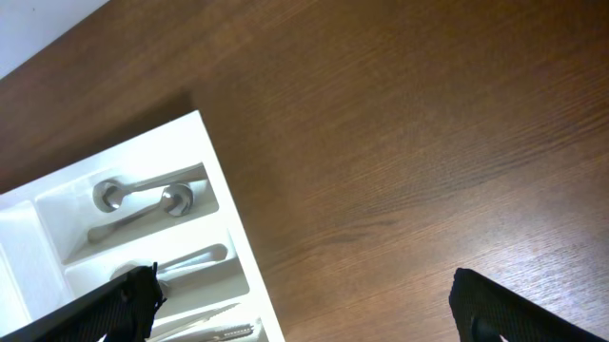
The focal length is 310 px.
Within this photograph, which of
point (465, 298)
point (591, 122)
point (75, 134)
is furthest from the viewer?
point (75, 134)

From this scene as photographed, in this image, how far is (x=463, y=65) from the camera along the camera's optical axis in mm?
341

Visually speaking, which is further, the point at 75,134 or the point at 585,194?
the point at 75,134

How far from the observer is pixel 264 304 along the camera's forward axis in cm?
35.1

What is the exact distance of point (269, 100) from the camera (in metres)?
0.381

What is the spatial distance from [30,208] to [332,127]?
0.405m

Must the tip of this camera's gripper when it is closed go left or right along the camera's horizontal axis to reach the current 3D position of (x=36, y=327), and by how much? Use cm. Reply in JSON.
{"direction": "left", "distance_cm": 5.1}

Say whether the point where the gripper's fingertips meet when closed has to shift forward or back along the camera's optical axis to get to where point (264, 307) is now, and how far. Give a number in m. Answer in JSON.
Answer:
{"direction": "forward", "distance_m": 0.257}

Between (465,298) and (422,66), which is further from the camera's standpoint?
(422,66)

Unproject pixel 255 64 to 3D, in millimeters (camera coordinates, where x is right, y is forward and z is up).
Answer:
(-57, 380, 131)

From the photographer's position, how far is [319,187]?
14.92 inches

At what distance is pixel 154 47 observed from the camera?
402 millimetres

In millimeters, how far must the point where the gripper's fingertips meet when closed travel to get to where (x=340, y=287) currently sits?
314

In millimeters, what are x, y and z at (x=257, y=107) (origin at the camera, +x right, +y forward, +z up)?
(-55, 384, 77)

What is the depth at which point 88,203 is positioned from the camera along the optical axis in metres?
0.428

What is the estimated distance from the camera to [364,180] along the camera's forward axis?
369mm

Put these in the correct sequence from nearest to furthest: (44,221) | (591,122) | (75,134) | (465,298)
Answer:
(465,298) → (591,122) → (44,221) → (75,134)

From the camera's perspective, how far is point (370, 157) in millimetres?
365

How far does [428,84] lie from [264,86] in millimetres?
193

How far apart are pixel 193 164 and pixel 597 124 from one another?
1.503 feet

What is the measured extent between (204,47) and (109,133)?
178 millimetres

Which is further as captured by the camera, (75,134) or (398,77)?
(75,134)

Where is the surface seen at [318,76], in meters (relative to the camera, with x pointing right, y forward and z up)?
(0.020, 0.369, 0.112)

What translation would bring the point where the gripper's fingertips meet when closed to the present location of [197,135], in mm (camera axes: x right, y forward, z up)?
(-116, 249, 73)

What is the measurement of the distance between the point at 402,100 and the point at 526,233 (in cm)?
20.4

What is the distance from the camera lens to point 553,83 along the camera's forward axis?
327 mm

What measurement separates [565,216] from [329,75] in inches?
12.01
